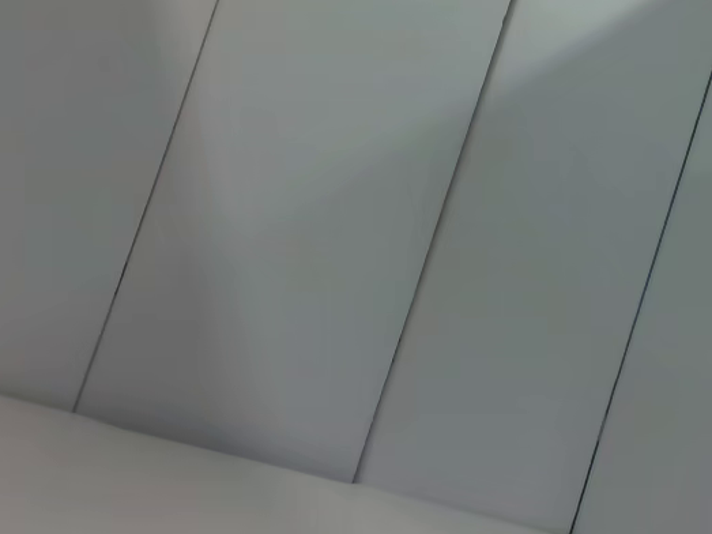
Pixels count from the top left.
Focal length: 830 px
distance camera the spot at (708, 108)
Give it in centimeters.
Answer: That's 136.0 cm.
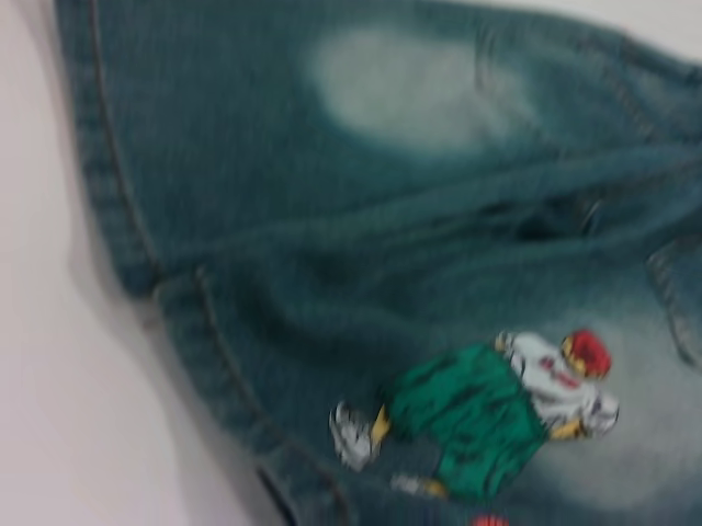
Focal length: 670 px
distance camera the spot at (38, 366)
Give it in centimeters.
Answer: That's 21.3 cm.
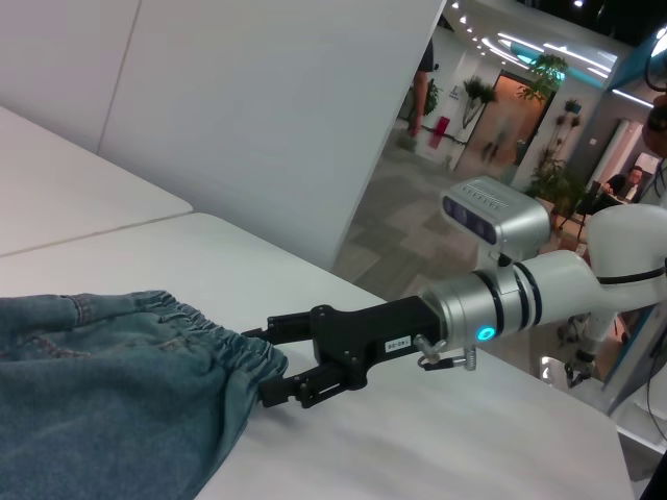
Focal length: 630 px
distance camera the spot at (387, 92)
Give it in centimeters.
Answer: That's 81.1 cm.
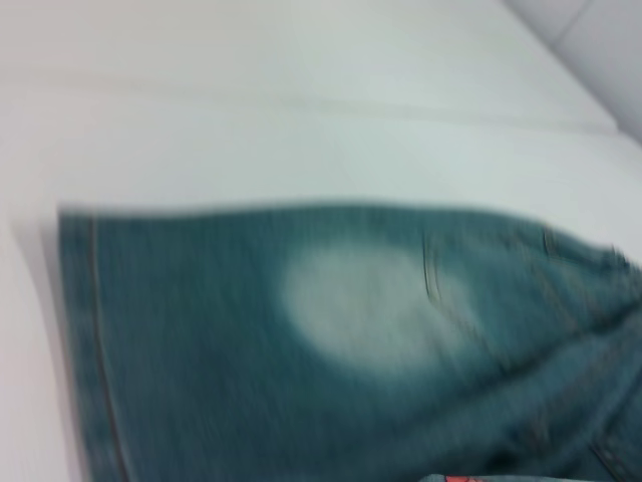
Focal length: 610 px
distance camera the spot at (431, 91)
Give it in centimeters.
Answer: That's 66.3 cm.
